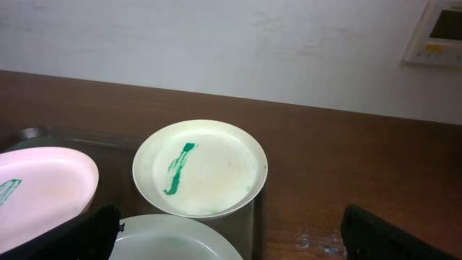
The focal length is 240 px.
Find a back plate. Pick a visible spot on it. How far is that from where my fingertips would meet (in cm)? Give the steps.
Where the fingertips would meet: at (228, 215), depth: about 9.5 cm
Back plate: at (200, 167), depth: about 35.0 cm
Ahead = object depth - fingertip depth = 35.0 - 9.5 = 25.5 cm
Right of the fingertips: about -4.2 cm
Down from the fingertips: about 2.3 cm
Straight-line distance = sqrt(ahead^2 + right^2 + down^2) = sqrt(25.5^2 + (-4.2)^2 + 2.3^2) = 25.9 cm
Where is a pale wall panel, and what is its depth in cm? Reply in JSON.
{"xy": [439, 32], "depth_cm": 49.1}
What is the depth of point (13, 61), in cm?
63.8
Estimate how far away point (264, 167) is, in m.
0.337
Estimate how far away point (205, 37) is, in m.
0.559
